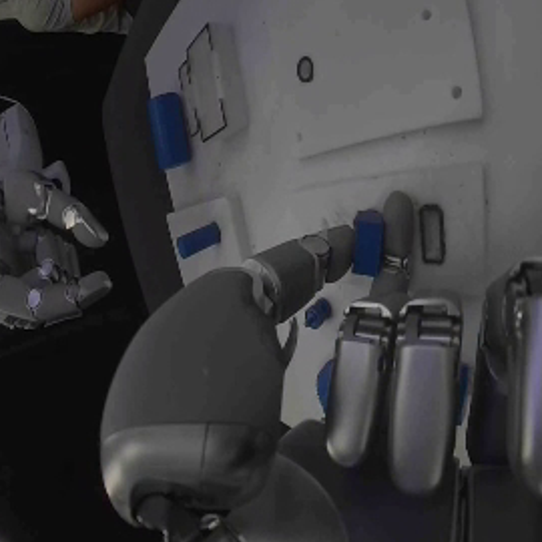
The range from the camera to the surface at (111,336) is 135.1 cm.
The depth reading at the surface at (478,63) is 8.1 cm.
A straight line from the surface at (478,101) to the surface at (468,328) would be 9.1 cm long.
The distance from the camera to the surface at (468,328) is 11.7 cm.
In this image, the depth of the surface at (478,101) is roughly 8.1 cm.
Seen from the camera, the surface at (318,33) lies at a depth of 12.5 cm.
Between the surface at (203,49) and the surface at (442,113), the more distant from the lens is the surface at (203,49).
